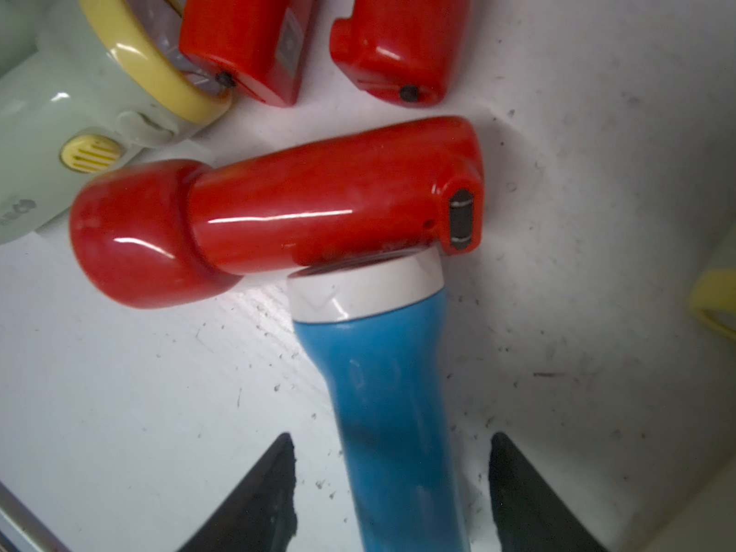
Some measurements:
Operator: Taking depth into account, what's the distance between the blue flashlight located at (383, 405) and the crosswise red flashlight located at (287, 209)?
A. 271 mm
B. 27 mm
C. 59 mm
D. 126 mm
Robot: C.
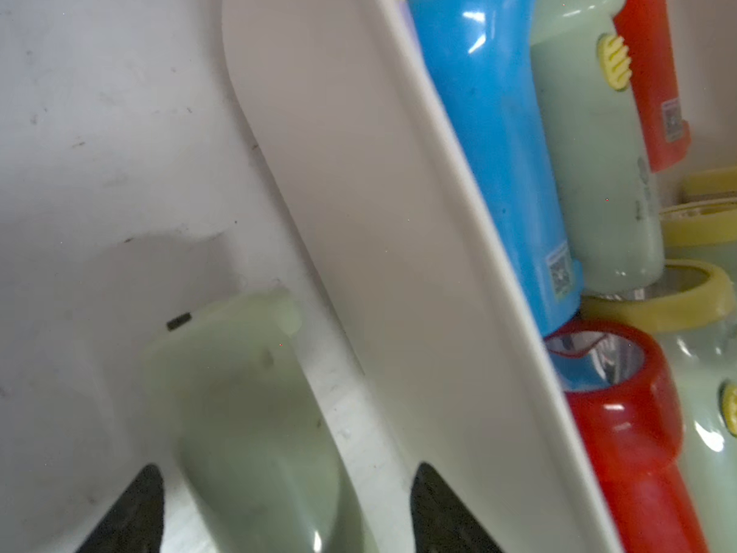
Operator: Taking depth into account, what's the distance between pixel (571, 295) and the pale green flashlight located at (258, 460)?
A. 182 mm
B. 69 mm
C. 112 mm
D. 43 mm
Robot: C.
